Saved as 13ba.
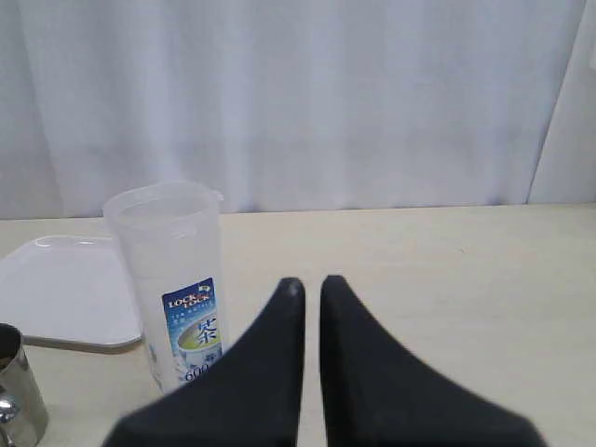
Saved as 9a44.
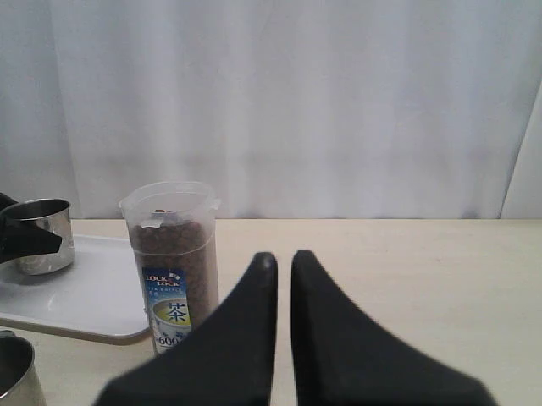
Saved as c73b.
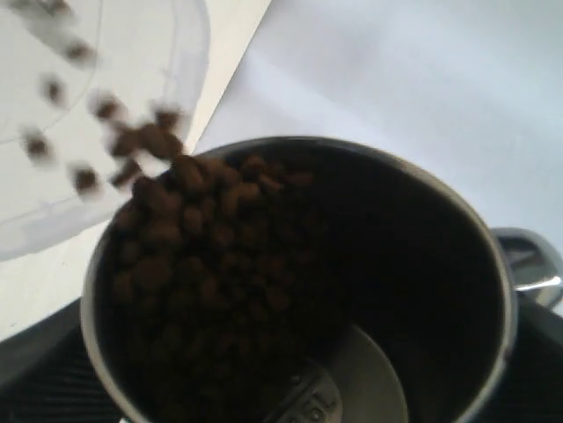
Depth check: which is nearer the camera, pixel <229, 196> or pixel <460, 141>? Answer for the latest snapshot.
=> pixel <229, 196>
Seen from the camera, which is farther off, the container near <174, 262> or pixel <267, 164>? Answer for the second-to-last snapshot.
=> pixel <267, 164>
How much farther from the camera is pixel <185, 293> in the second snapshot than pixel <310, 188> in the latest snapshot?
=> 0.25m
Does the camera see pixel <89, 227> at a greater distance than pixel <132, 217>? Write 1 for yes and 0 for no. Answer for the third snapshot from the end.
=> 1
